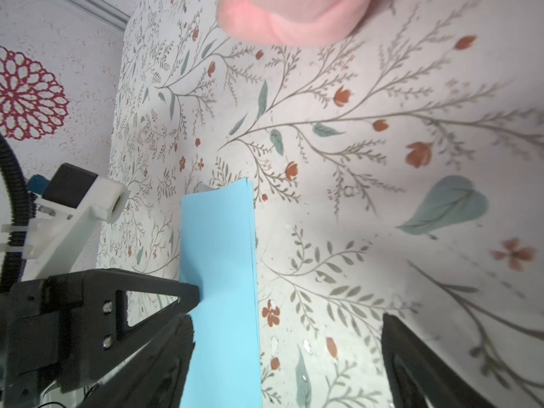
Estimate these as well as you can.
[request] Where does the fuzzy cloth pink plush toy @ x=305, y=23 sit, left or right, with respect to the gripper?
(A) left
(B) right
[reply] (B) right
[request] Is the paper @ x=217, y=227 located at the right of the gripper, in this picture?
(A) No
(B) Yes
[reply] (A) No
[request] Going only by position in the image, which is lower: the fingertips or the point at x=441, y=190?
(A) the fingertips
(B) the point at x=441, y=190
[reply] (A) the fingertips
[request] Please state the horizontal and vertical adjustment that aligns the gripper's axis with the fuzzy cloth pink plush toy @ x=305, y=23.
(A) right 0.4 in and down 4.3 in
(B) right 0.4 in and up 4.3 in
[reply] (B) right 0.4 in and up 4.3 in
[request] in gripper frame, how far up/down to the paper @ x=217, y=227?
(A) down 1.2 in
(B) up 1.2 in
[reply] (A) down 1.2 in
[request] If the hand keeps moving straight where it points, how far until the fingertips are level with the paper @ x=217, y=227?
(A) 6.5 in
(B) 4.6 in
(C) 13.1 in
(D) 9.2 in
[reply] (B) 4.6 in
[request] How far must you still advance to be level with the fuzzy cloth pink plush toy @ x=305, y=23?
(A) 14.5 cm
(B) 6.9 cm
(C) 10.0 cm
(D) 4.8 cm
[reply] (B) 6.9 cm
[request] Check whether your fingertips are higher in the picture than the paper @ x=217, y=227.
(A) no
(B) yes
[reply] (A) no
